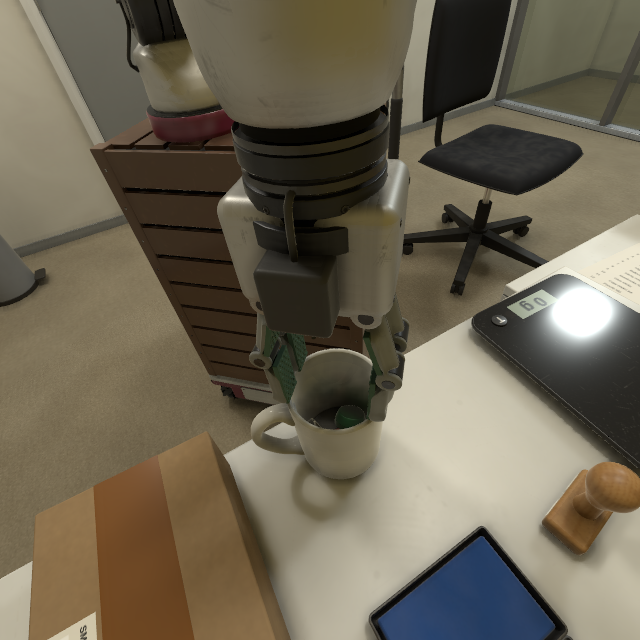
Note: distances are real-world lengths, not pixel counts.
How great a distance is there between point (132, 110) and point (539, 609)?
241.5cm

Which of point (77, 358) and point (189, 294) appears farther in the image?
point (77, 358)

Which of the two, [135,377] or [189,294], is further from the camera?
[135,377]

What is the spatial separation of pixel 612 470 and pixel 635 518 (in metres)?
0.09

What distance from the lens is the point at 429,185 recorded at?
223.7 cm

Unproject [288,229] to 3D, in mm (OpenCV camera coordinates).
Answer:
(-12, -35, 135)

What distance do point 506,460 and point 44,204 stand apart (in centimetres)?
248.7

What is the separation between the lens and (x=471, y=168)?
4.135 ft

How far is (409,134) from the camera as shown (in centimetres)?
287.2

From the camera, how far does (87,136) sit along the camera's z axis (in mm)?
1884

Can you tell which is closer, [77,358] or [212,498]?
[212,498]

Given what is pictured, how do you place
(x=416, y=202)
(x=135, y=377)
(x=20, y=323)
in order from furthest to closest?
1. (x=416, y=202)
2. (x=20, y=323)
3. (x=135, y=377)

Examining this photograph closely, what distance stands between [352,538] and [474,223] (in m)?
1.58

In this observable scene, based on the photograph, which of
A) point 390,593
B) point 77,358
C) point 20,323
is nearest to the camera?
point 390,593

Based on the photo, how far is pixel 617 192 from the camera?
6.523 feet

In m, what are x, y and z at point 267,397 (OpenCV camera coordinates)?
(-0.167, 0.246, 1.125)

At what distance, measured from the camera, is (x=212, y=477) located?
0.26 meters

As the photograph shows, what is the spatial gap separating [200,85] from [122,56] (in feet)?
5.53

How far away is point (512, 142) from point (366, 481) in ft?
5.07

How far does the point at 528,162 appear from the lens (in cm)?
124.9

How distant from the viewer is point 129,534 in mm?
242

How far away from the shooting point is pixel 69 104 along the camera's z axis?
5.820 ft

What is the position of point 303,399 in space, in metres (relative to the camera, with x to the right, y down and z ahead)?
(-0.015, 0.073, 0.324)
